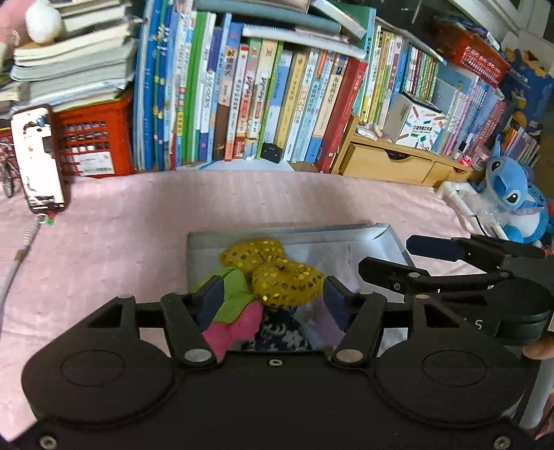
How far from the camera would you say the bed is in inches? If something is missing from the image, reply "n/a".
n/a

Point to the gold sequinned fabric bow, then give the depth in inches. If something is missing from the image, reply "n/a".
x=273, y=268, 9.8 inches

